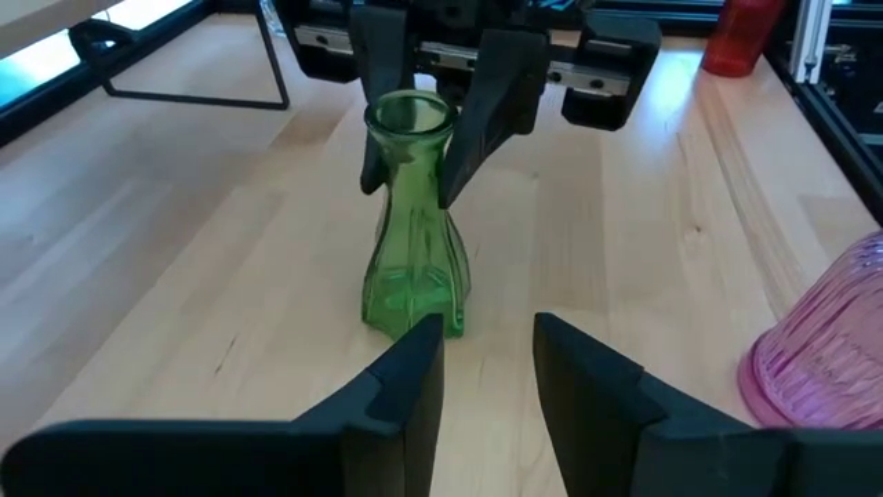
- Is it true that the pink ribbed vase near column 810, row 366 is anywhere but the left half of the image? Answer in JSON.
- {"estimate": "yes"}
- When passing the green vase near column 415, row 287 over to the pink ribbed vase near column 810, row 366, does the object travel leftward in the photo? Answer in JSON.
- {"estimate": "no"}
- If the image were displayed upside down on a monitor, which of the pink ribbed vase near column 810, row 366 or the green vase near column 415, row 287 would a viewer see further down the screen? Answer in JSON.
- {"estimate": "the green vase"}
